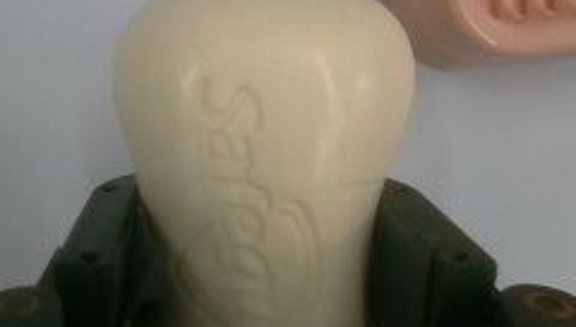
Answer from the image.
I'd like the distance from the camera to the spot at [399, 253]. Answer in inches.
approximately 3.3 inches
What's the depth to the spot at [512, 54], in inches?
approximately 5.8 inches
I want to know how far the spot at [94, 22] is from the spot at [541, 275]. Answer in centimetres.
approximately 17.1 centimetres
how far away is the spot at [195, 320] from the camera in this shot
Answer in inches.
approximately 3.2 inches
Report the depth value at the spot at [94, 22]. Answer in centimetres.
approximately 14.9 centimetres
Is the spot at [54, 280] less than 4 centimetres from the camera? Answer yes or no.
no
